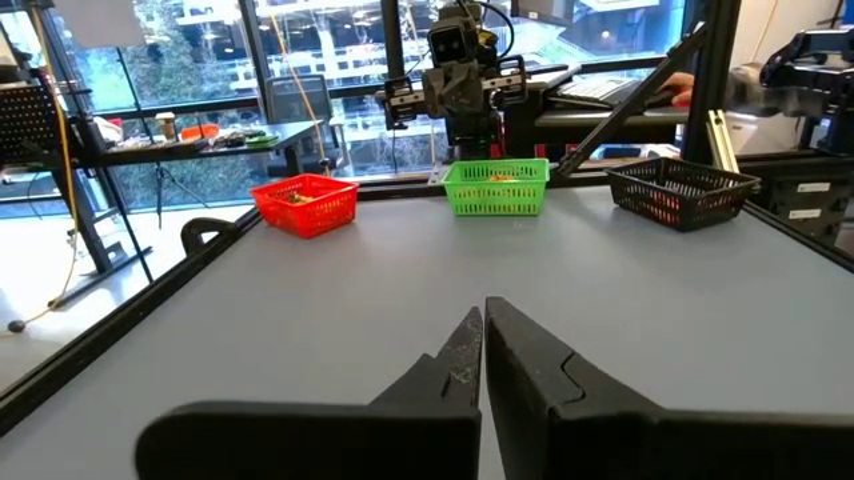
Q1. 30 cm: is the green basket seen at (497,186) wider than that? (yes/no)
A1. No

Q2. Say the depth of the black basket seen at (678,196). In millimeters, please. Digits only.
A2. 516

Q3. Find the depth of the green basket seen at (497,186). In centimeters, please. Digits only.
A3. 61

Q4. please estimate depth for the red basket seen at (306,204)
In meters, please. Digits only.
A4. 0.61

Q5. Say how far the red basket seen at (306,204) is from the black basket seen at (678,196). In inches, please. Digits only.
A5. 19

